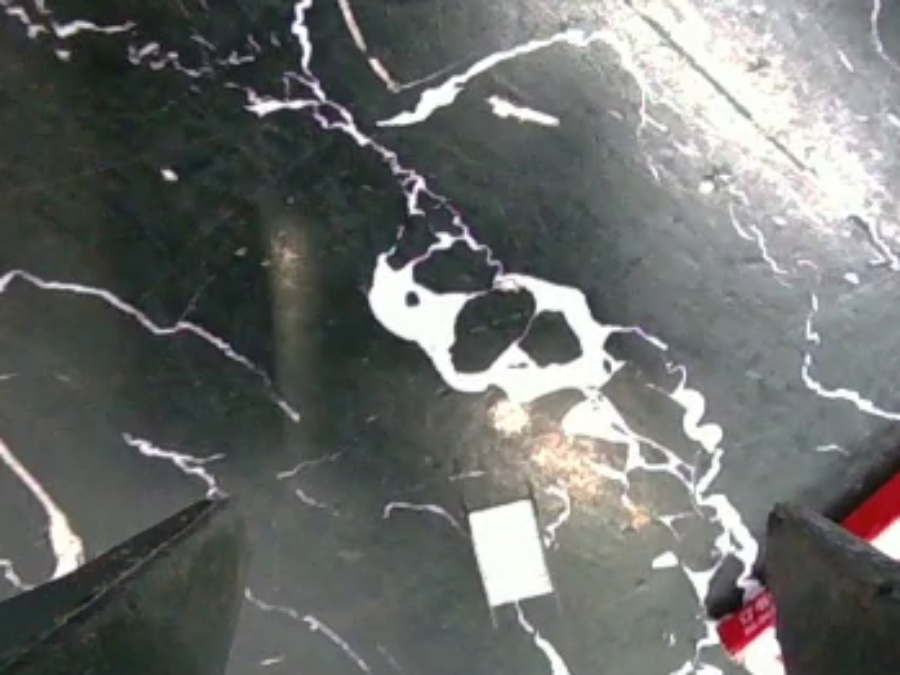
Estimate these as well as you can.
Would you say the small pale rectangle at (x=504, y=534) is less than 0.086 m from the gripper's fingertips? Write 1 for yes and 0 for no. 1
